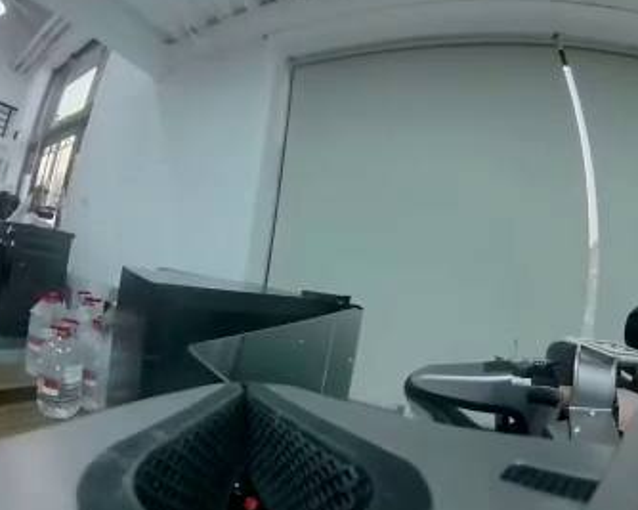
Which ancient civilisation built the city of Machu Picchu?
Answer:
The Inca built Machu Picchu.
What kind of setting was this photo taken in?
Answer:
It was taken indoors, in a white-walled room that looks like an office or workshop.
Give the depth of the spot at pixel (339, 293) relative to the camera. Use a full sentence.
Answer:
The spot at pixel (339, 293) lies at roughly 1.79 m from the camera.
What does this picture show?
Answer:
It shows a wide-angle view of a bright indoor room, with a dark gripper in the foreground, a dark cabinet-like box, and clear bottles with red caps beside it.
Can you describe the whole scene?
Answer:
The view looks over a grey and black gripper with textured pads towards a white wall and large, pale window blinds. A dark box-shaped piece of furniture stands near the middle, with several large clear bottles with red caps to its left. A grey and black mechanical-looking object is on the right, and a tall window is visible at the far left.
